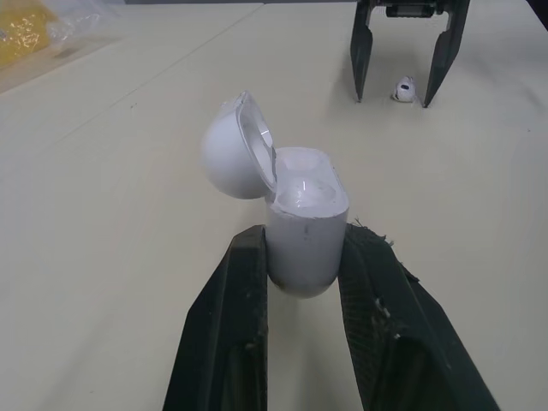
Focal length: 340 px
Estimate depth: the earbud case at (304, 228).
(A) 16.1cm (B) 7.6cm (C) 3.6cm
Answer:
B
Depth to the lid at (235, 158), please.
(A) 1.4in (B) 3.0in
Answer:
B
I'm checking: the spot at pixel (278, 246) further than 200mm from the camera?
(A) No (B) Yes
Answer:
A
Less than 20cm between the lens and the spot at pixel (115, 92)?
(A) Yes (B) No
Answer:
B
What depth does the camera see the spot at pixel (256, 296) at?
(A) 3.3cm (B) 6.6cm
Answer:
B
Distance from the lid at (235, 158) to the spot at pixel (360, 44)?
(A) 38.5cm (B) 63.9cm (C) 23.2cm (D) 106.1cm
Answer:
C
